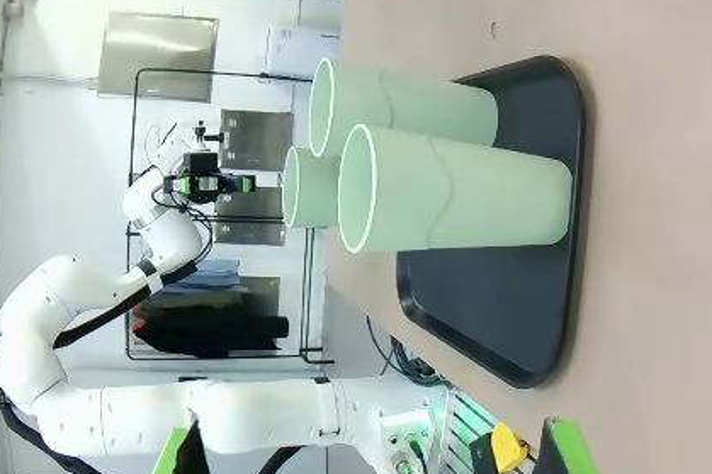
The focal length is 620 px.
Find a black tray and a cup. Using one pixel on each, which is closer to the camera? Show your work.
Black tray: pixel (495, 301), depth ≈ 54.0 cm
Cup: pixel (350, 95), depth ≈ 48.3 cm
Comparison: 48.3 < 54.0
Answer: cup
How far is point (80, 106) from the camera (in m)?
3.903
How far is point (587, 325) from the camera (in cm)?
41.7
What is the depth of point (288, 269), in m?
4.419
